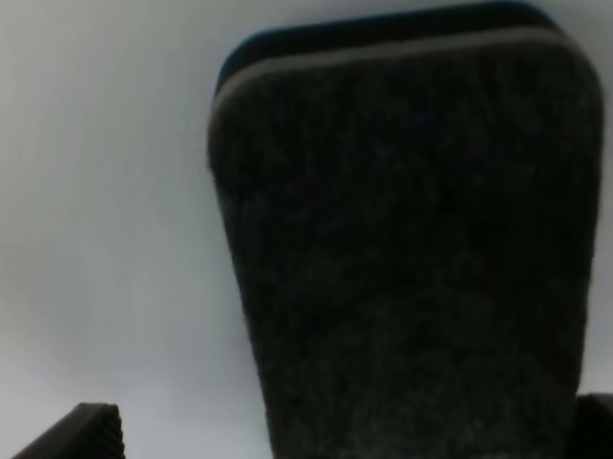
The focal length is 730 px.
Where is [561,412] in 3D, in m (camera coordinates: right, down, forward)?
(0.036, 0.026, 0.105)

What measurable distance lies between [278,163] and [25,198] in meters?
0.044

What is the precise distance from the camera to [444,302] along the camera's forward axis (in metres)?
0.096

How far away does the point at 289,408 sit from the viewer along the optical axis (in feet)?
0.347

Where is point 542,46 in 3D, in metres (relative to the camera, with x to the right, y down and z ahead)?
(0.026, -0.020, 0.080)

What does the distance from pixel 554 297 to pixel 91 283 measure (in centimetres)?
7.0

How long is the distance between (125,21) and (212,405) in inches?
2.67

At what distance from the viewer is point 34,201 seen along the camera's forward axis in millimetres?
110

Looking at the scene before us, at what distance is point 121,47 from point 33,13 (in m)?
0.011

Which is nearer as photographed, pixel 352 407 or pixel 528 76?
pixel 528 76

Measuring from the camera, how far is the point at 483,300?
0.096m

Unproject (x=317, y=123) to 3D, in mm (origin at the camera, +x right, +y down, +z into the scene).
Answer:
(1, -12, 84)

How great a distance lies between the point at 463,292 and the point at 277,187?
0.028 meters

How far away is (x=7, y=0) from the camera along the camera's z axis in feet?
0.313

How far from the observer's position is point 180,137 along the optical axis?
105mm

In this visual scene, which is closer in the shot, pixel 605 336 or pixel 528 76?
pixel 528 76

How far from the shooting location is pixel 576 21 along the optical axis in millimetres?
95

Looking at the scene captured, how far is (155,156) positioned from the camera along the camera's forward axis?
0.106 metres

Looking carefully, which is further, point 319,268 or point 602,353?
point 602,353

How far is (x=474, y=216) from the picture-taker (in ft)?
0.294

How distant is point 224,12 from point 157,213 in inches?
1.26
